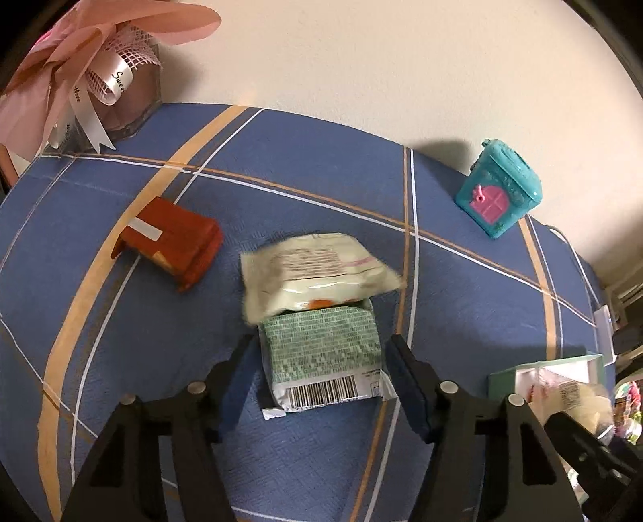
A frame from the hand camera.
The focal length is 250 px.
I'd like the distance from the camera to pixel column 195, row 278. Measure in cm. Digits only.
13.9
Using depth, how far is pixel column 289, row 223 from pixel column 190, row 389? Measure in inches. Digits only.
5.4
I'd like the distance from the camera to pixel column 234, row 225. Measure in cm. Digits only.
17.1
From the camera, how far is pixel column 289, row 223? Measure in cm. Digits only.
18.1
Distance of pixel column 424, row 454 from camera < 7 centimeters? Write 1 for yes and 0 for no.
0
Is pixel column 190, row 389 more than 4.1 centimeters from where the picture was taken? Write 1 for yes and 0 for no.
1
